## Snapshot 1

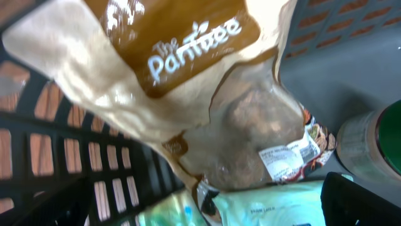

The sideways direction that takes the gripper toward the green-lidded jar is right.
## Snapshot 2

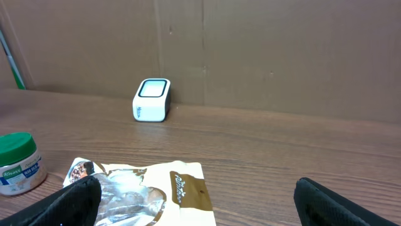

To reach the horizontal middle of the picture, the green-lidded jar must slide right.
